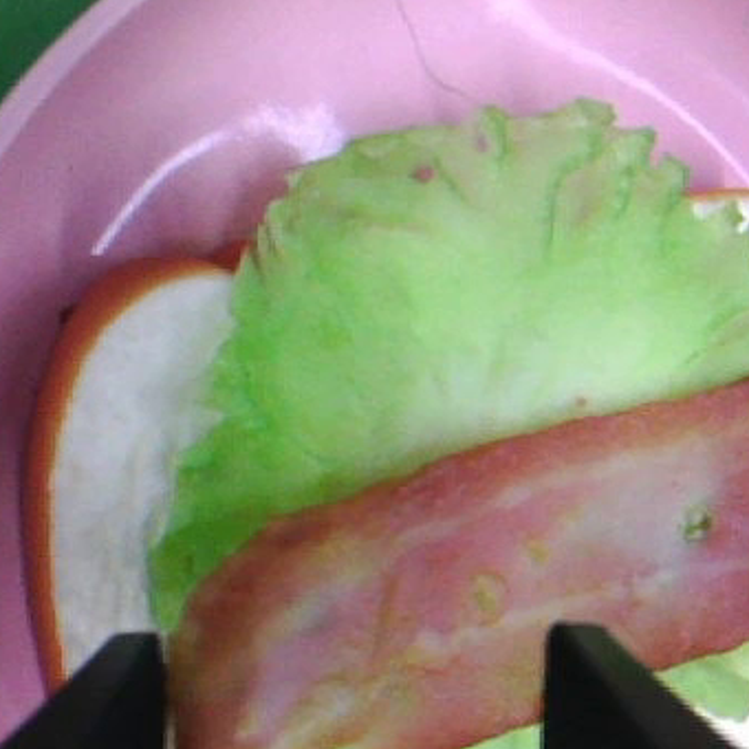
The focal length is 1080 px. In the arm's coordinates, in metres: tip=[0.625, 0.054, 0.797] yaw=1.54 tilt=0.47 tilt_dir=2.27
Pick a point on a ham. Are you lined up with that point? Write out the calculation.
Ham: at (366, 639)
Spot straight below the gripper: (275, 647)
Gap right in the image ≈ 0.014 m
Gap up in the image ≈ -0.001 m
Image right, in the arm's axes = (cos(yaw), sin(yaw)) = (cos(1.54), sin(1.54)) = (0.031, 1.000)
Image up, in the arm's axes = (-sin(yaw), cos(yaw)) = (-1.000, 0.031)
Move = gap right * image right + gap up * image up = 0.014 * (0.031, 1.000) + (-0.001) * (-1.000, 0.031) = (0.001, 0.014) m
Target = tip + move = (0.625, 0.054) + (0.001, 0.014) = (0.626, 0.068) m
Distance to move = sqrt(0.001^2 + 0.014^2) = 0.014 m
Lined up (within 0.02 m)? 0.014 < 0.02, so yes
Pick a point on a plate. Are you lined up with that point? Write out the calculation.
Plate: at (230, 62)
Spot straight below the gripper: (275, 647)
Gap right in the image ≈ -0.001 m
Gap up in the image ≈ 0.082 m
Image right, in the arm's axes = (cos(yaw), sin(yaw)) = (cos(1.54), sin(1.54)) = (0.031, 1.000)
Image up, in the arm's axes = (-sin(yaw), cos(yaw)) = (-1.000, 0.031)
Move = gap right * image right + gap up * image up = -0.001 * (0.031, 1.000) + 0.082 * (-1.000, 0.031) = (-0.082, 0.002) m
Target = tip + move = (0.625, 0.054) + (-0.082, 0.002) = (0.543, 0.056) m
Distance to move = sqrt((-0.082)^2 + 0.002^2) = 0.082 m
Lined up (within 0.02 m)? 0.082 >= 0.02, so no
